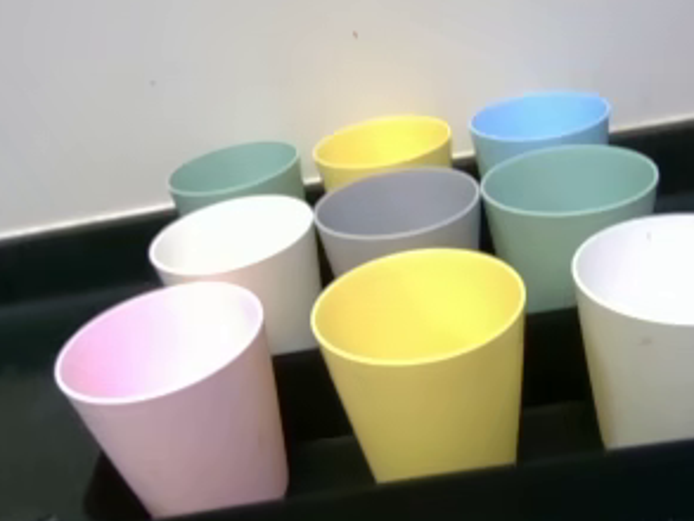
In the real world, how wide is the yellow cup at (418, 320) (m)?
It measures about 0.067 meters.
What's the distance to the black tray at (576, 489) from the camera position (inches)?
10.8 inches or so.
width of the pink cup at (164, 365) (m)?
The pink cup at (164, 365): about 0.068 meters.
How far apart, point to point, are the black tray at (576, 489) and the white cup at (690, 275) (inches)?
That's roughly 3.8 inches.
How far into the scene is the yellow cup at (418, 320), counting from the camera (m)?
0.317 meters from the camera.
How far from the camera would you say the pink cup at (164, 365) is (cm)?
It's about 31.8 centimeters away.
